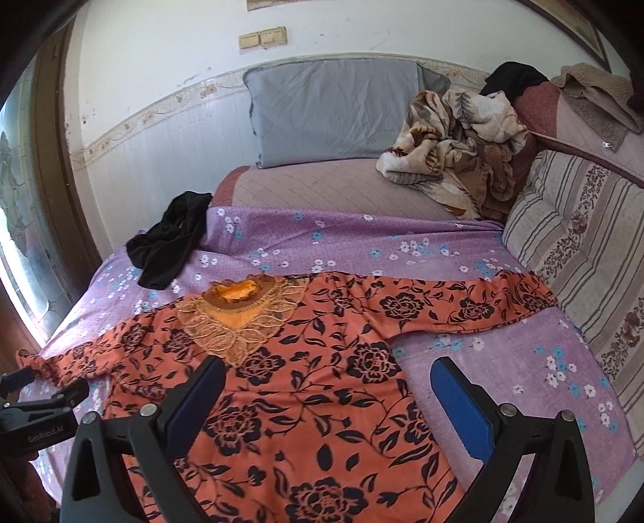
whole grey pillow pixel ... column 333, row 108
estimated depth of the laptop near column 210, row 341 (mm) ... No laptop in this image
